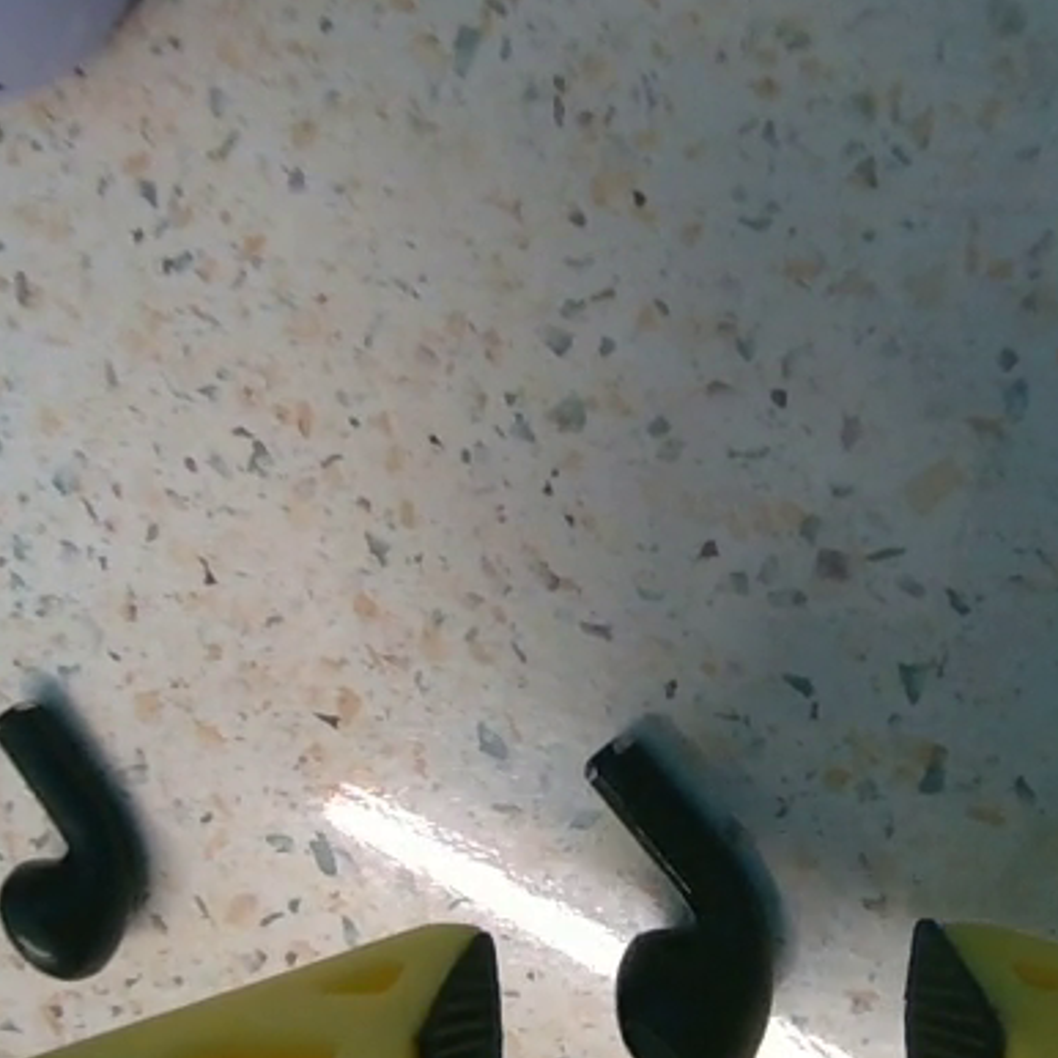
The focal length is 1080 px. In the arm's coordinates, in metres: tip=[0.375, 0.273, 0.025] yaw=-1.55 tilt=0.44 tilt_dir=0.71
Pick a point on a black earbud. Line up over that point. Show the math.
Black earbud: pixel (692, 979)
Spot straight below the gripper: (730, 930)
Offset right in the image ≈ -0.003 m
Offset up in the image ≈ -0.004 m
Image right, in the arm's axes = (cos(yaw), sin(yaw)) = (cos(-1.55), sin(-1.55)) = (0.021, -1.000)
Image up, in the arm's axes = (-sin(yaw), cos(yaw)) = (1.000, 0.021)
Move = offset right × image right + offset up × image up = -0.003 × (0.021, -1.000) + (-0.004) × (1.000, 0.021) = (-0.004, 0.003) m
Target = tip + move = (0.375, 0.273) + (-0.004, 0.003) = (0.371, 0.276) m
Length of the move = √((-0.004)² + 0.003²) = 0.005 m
Lined up before moving (within 0.02 m)? 0.005 < 0.02, so yes
